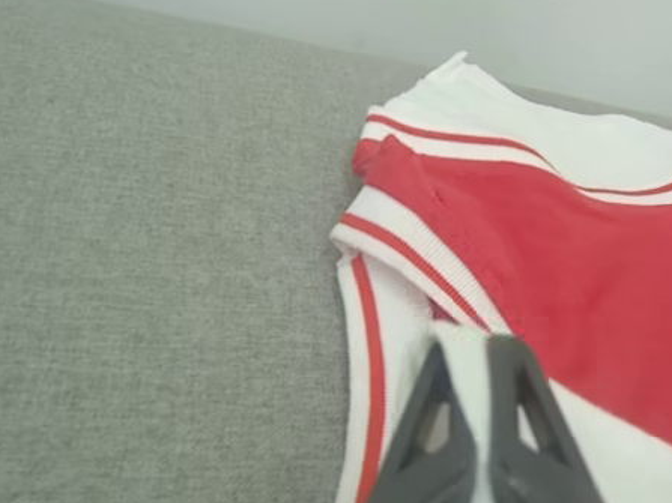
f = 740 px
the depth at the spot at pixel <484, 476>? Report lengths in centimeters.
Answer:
About 7.6 cm.
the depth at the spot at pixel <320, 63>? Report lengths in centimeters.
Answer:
About 30.9 cm.
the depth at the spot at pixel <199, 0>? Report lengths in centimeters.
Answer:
About 48.7 cm.
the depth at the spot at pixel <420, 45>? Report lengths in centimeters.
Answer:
About 51.6 cm.
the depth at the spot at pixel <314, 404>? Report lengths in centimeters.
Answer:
About 16.5 cm.
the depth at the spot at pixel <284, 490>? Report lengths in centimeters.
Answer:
About 14.8 cm.
